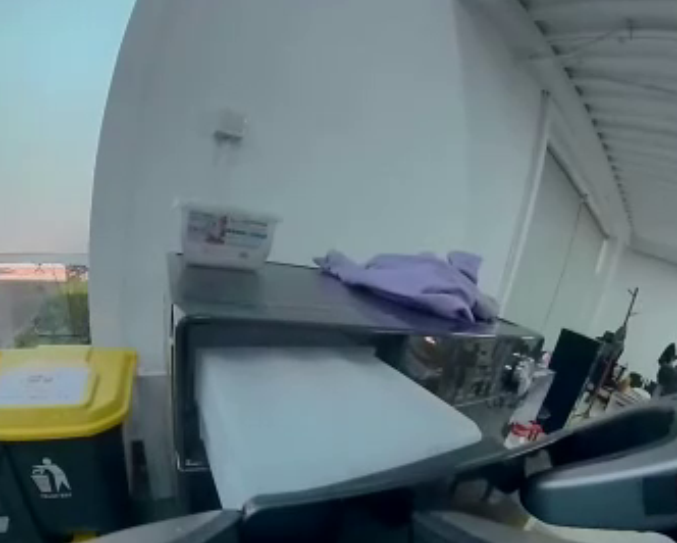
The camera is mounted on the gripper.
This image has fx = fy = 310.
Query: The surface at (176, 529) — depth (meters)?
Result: 0.052 m
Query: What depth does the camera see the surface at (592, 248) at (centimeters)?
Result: 361.0 cm
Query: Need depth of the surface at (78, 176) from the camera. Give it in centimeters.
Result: 86.9 cm
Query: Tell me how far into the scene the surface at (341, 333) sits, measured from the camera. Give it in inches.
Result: 10.8 in
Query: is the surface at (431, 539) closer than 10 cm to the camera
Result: yes
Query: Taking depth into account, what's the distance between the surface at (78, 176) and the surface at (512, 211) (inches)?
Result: 89.8 in
